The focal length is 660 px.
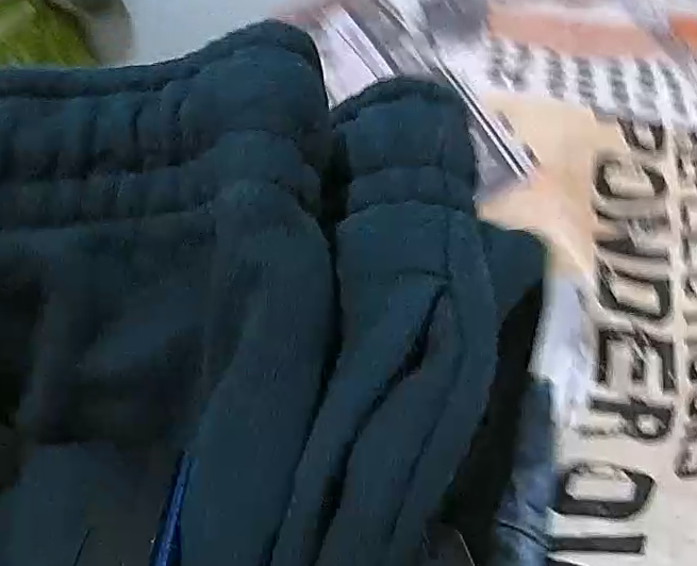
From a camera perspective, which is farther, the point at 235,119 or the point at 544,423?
the point at 544,423

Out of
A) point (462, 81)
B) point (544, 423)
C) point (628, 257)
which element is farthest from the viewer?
point (462, 81)

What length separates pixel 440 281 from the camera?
0.388 ft

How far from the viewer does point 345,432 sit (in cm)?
10.2

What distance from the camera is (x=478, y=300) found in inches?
4.62

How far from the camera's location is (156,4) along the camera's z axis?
137.2cm

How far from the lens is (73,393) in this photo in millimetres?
156

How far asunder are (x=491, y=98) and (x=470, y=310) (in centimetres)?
28.8

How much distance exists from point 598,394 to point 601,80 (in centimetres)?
20.8

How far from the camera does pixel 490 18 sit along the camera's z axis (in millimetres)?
411

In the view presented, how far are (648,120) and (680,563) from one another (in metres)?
0.256

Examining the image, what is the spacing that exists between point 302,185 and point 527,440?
15.3 cm

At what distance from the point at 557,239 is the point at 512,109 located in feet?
0.301

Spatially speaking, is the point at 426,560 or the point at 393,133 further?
the point at 393,133

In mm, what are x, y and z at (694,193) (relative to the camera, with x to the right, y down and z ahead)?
(184, -49, 313)

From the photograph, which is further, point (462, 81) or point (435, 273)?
point (462, 81)

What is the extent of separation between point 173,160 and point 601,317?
0.698ft

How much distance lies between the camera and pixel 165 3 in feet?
4.479

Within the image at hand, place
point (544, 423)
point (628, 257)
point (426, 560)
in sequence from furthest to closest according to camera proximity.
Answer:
point (628, 257)
point (544, 423)
point (426, 560)

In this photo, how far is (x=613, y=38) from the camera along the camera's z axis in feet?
1.269

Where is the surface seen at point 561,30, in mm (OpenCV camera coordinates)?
(143, -166, 396)

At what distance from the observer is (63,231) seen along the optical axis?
0.484 feet

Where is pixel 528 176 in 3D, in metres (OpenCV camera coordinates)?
(0.097, -0.057, 0.342)
